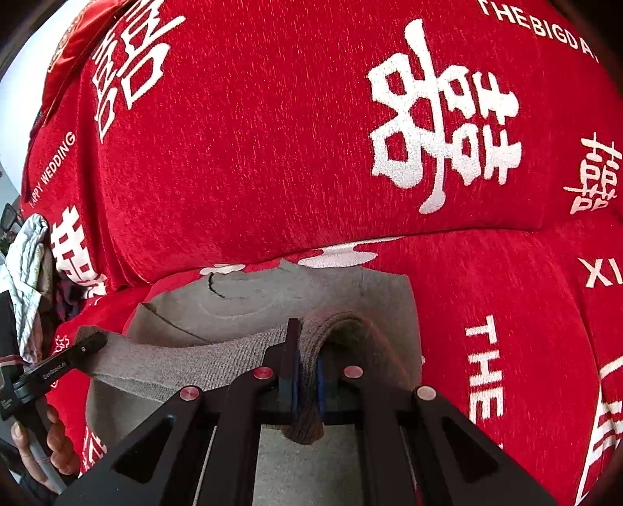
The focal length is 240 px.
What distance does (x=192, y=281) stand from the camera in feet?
1.169

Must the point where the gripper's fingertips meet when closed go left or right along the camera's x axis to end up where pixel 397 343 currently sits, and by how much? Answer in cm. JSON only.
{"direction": "right", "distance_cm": 7.5}

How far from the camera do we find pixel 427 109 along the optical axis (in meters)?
0.166

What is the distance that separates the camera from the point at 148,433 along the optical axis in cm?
4.6

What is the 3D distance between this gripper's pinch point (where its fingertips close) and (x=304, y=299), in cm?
12.8

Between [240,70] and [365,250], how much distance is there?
259mm

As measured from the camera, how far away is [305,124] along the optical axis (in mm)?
198

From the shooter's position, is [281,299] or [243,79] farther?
[281,299]

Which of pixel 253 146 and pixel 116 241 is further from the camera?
pixel 116 241

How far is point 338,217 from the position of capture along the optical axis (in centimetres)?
25.8

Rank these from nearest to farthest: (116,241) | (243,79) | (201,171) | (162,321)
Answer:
(243,79), (201,171), (162,321), (116,241)

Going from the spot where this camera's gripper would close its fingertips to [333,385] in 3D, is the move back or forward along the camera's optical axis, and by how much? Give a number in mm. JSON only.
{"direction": "back", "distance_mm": 55}

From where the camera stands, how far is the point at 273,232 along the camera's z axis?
0.284m

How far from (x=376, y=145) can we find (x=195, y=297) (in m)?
0.307

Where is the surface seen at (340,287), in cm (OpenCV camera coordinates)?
(3.7, 2.4, 25.0)

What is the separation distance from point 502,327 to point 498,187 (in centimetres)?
15.1

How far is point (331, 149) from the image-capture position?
20.7 centimetres

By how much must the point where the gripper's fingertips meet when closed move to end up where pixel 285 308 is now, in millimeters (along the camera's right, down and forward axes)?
(-23, 11, 128)

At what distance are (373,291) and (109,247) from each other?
521mm

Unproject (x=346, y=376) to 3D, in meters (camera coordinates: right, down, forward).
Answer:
(0.014, 0.038, 0.076)

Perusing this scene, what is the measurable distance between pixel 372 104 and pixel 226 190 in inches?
7.04

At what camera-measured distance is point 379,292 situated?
22.5 centimetres

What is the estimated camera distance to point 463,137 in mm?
171

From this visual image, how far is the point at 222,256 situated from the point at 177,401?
0.949 ft

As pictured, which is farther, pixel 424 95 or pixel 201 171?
pixel 201 171

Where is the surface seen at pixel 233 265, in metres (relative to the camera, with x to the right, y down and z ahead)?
(-0.113, 0.001, 0.364)

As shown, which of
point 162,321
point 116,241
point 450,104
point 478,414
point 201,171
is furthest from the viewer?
point 116,241
